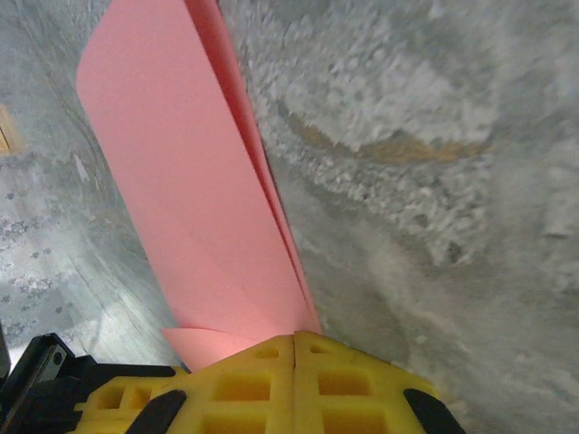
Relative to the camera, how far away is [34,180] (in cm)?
39.6

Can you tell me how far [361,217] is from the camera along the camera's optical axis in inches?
2.56

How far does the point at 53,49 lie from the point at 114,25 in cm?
8.9

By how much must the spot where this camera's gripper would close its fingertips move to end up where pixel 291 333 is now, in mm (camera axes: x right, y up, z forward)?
(-1, 5, 1)

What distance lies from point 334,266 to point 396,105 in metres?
0.036

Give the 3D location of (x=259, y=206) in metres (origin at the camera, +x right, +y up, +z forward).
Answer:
(-0.008, 0.003, 0.085)

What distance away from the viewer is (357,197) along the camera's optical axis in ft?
0.210

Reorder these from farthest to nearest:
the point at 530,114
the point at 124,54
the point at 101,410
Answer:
1. the point at 101,410
2. the point at 124,54
3. the point at 530,114

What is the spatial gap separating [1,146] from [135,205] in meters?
0.471

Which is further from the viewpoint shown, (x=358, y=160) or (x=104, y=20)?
(x=104, y=20)

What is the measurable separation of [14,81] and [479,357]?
36.5 centimetres

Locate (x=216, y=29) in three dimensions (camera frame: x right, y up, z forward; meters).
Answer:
(-0.016, 0.041, 0.077)

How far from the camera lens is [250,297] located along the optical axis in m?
0.104

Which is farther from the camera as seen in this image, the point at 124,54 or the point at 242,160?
the point at 124,54

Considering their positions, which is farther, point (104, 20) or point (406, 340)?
point (104, 20)

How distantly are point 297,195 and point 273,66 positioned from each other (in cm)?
2.6

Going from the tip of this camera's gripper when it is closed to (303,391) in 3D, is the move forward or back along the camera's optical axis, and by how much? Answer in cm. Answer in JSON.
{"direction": "back", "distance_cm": 3.0}

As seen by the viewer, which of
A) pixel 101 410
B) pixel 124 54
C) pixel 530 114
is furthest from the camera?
pixel 101 410

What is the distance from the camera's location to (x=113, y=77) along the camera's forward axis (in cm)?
12.3

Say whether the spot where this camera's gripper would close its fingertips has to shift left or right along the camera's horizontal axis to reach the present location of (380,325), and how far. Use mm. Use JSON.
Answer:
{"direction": "right", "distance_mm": 17}

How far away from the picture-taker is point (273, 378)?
6.9 cm

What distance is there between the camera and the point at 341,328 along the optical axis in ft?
0.263

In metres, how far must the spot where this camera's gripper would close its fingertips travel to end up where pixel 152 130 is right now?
0.081

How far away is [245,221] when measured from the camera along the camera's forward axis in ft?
0.301

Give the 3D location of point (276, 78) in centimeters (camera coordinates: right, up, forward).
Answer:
(-0.3, 2.7, 6.9)

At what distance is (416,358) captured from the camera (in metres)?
0.067

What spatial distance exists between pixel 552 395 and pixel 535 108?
0.040 m
